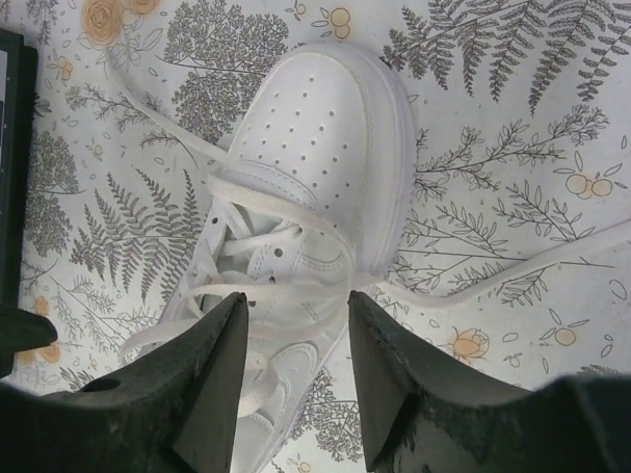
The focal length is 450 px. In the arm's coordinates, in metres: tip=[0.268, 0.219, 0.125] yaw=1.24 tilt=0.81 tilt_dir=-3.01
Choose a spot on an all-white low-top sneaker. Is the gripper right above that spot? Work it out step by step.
All-white low-top sneaker: at (309, 186)
Where the gripper would land: (372, 255)
Gap right in the picture ≈ -0.021 m
Gap up in the picture ≈ 0.035 m
Picture right, in the arm's axes = (cos(yaw), sin(yaw)) = (cos(1.24), sin(1.24)) = (0.325, 0.946)
Picture up, in the arm's axes = (-sin(yaw), cos(yaw)) = (-0.946, 0.325)
Move = gap right × picture right + gap up × picture up = -0.021 × (0.325, 0.946) + 0.035 × (-0.946, 0.325) = (-0.040, -0.008) m
Goal = tip + move = (0.268, 0.219) + (-0.040, -0.008) = (0.228, 0.211) m
Distance to move = √((-0.040)² + (-0.008)²) = 0.041 m
Lined up (within 0.02 m)? 0.041 ≥ 0.02, so no
